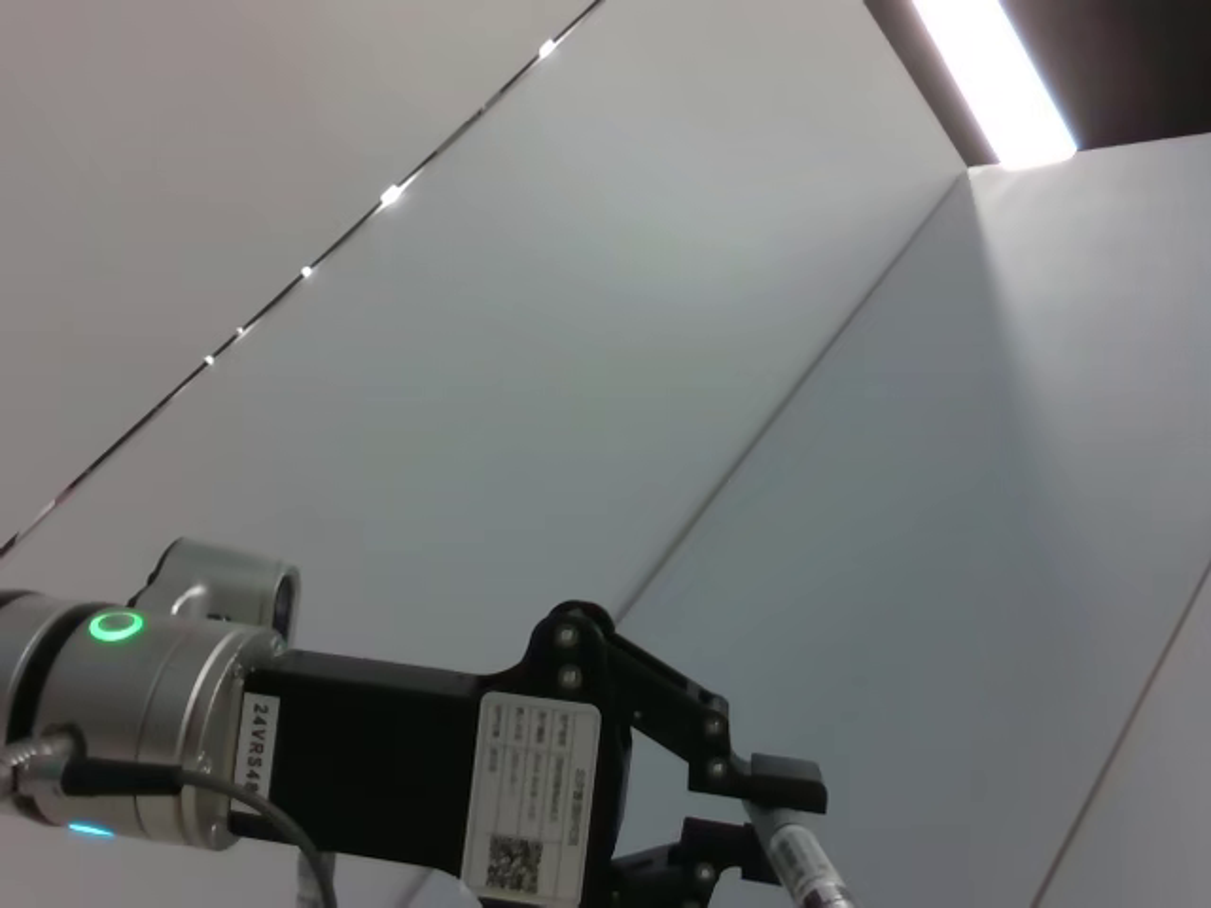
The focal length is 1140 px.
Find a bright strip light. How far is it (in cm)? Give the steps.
Location: (973, 33)
Edges: (964, 94), (1027, 59)
Span in pixels = sqrt((1027 - 964)**2 + (94 - 59)**2) = 72 px
Physical span ~ 20.8 cm
Depth = focal length * physical span / span in pixels = 1140 * 20.8 / 72 = 329.3 cm
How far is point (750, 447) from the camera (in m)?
1.011
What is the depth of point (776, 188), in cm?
101.5
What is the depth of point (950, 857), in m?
0.610
